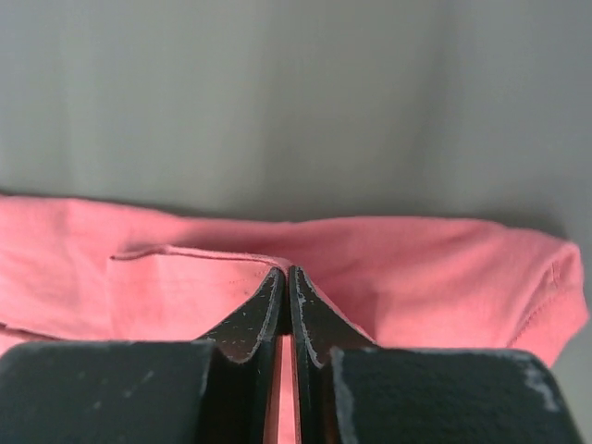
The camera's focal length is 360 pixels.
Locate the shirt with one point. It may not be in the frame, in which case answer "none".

(x=445, y=268)

